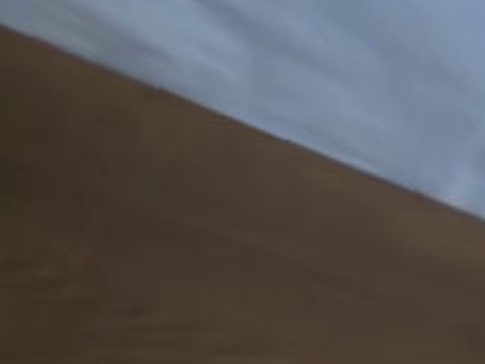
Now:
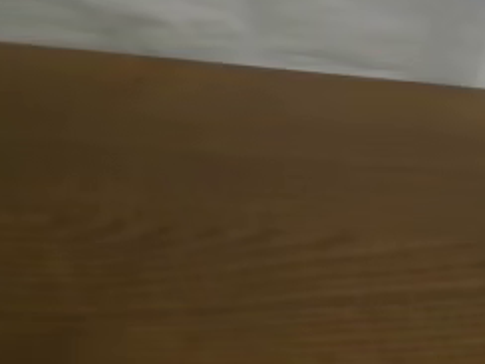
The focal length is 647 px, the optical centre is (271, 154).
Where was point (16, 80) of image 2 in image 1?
[14, 81]
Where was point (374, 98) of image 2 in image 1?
[341, 189]
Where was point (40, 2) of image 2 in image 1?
[58, 6]
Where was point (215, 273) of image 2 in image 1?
[135, 357]
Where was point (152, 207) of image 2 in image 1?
[99, 267]
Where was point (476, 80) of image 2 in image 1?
[440, 193]
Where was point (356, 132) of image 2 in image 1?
[311, 226]
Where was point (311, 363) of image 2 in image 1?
out of view
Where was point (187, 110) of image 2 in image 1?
[164, 159]
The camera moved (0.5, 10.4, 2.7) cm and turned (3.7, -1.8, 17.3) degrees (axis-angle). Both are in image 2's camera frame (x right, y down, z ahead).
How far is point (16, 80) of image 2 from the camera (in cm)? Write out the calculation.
Match in image 1: (14, 81)
Lens distortion: small
Without the rotation = (14, 81) rotated by (-3.7, 1.8, -17.3) degrees = (34, 199)
Shift in y = 199 - 80 = 119 px
Pixels from centre = 199 - 154 = 45 px
Depth = (focal length * move down - pixels from centre * move ahead) / shift = (647 * 10.4 - 45 * 2.7) / 119 = (6728.8 - 121.5) / 119 = 6607.3 / 119 = 55.5 cm
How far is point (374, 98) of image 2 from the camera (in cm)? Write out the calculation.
Match in image 1: (341, 189)
Lens distortion: small
Without the rotation = (341, 189) rotated by (-3.7, 1.8, -17.3) degrees = (375, 205)
Shift in y = 205 - 98 = 107 px
Pixels from centre = 205 - 154 = 51 px
Depth = (focal length * move down - pixels from centre * move ahead) / shift = (647 * 10.4 - 51 * 2.7) / 107 = (6728.8 - 137.7) / 107 = 6591.1 / 107 = 61.6 cm
